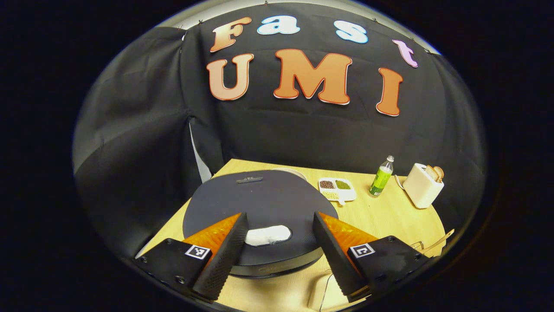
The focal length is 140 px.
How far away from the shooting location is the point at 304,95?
1.774 feet

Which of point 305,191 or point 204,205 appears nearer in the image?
point 204,205

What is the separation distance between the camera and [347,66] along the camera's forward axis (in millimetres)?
408

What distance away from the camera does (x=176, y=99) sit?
2.070 feet

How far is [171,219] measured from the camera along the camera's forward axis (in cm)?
32.8

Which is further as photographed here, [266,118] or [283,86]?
[266,118]

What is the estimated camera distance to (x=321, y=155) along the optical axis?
25.59 inches

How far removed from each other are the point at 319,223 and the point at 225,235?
92 millimetres

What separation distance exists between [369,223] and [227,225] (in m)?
0.424

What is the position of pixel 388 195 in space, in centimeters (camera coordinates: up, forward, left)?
(-18.2, 43.4, -47.6)

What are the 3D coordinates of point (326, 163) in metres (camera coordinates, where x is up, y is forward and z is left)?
(-0.030, 0.660, -0.239)

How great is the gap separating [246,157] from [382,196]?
2.422 feet

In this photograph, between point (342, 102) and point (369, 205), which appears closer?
point (369, 205)

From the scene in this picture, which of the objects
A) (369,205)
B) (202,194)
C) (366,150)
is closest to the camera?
(202,194)

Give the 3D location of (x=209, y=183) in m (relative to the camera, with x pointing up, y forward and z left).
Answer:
(-0.055, 0.237, 0.131)

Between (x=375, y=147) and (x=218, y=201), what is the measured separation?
26.58 inches

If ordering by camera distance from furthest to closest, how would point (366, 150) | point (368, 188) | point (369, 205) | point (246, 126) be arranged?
point (246, 126), point (366, 150), point (368, 188), point (369, 205)

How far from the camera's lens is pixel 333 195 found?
44.2 cm

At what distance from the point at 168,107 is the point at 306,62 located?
805 mm

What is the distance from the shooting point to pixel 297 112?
58.3 cm

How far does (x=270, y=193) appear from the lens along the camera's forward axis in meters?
0.216

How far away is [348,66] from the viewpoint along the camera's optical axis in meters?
0.409

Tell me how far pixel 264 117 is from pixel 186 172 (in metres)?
0.739
